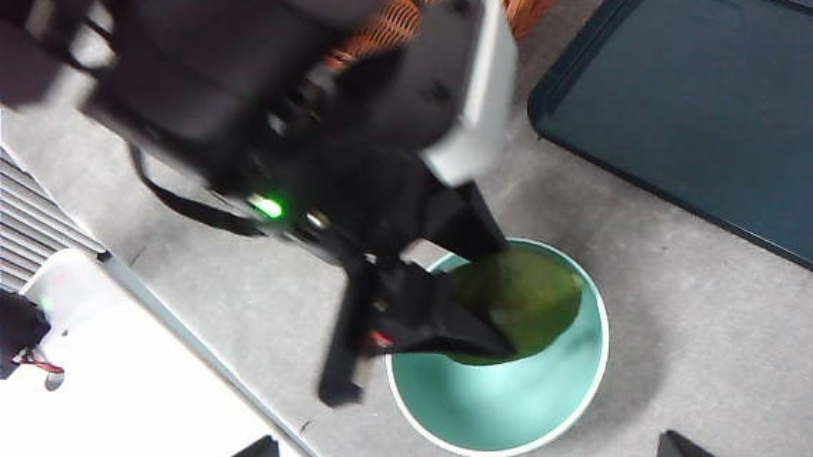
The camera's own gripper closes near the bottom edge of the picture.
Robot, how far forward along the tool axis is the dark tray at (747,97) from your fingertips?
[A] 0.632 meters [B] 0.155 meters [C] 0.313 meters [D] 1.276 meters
[C] 0.313 meters
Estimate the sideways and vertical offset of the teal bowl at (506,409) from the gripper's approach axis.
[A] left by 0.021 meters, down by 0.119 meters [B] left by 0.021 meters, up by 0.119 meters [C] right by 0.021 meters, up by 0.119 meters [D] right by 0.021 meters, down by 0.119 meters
[D] right by 0.021 meters, down by 0.119 meters
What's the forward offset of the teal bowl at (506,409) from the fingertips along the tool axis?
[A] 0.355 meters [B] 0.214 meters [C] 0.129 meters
[B] 0.214 meters
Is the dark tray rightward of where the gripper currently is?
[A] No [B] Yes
[B] Yes
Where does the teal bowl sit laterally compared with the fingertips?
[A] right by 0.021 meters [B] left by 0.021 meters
[A] right by 0.021 meters
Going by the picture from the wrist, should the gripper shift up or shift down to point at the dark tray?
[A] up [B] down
[A] up
